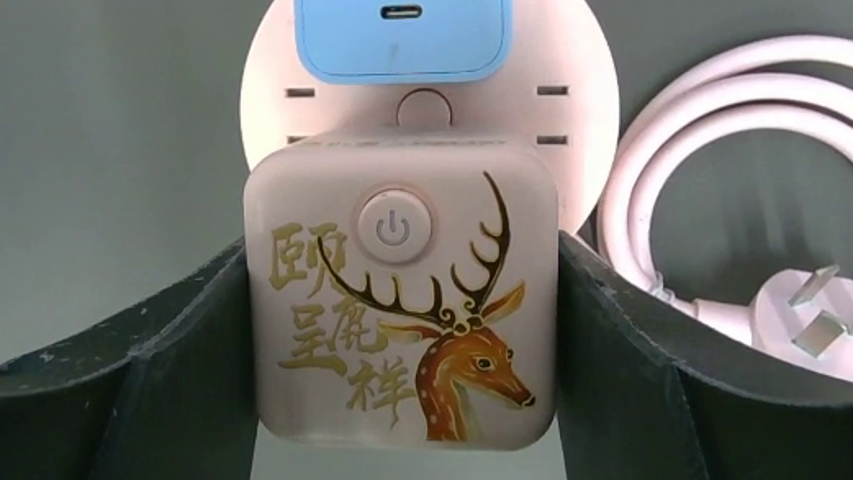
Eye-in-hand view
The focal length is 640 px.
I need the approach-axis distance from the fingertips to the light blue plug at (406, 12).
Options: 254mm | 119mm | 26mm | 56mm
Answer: 26mm
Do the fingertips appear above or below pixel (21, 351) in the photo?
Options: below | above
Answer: above
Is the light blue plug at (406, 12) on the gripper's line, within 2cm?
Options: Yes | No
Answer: No
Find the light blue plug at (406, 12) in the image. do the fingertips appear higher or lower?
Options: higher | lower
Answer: lower
